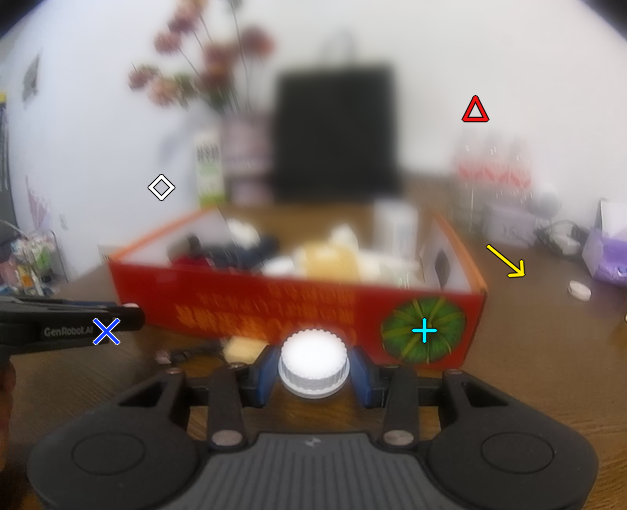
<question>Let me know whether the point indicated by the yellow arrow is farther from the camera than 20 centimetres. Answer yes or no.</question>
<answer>Yes</answer>
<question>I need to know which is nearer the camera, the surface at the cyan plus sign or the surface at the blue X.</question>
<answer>Going with the surface at the blue X.</answer>
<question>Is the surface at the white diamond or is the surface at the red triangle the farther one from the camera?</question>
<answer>The surface at the white diamond.</answer>
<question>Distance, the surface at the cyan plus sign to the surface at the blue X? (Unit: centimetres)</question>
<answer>~19.9 centimetres</answer>
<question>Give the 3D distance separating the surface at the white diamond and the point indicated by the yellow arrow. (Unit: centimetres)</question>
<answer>Just about 101.4 centimetres.</answer>
